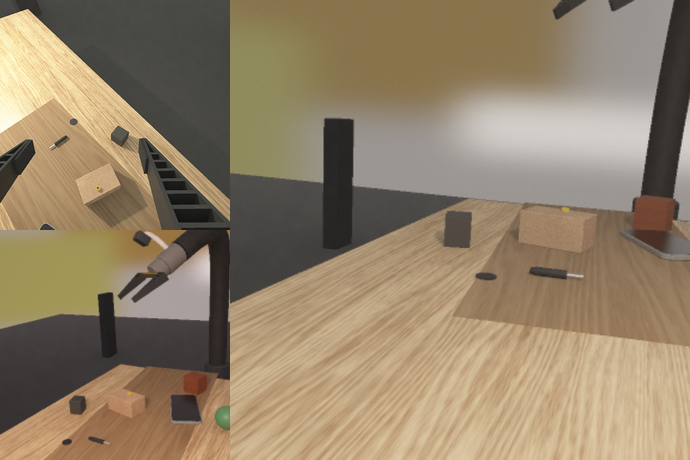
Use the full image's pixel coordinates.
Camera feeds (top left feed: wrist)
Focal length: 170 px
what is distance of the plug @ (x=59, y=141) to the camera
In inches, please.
Roughly 18.5 in.
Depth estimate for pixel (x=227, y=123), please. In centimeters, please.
Roughly 127.0 cm.
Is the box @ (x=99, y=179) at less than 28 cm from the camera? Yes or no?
No.
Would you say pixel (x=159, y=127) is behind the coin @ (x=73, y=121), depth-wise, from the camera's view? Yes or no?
Yes.
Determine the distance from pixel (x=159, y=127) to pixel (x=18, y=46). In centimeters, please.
Roughly 100.3 cm.
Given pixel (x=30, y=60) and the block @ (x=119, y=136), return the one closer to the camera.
The block @ (x=119, y=136).
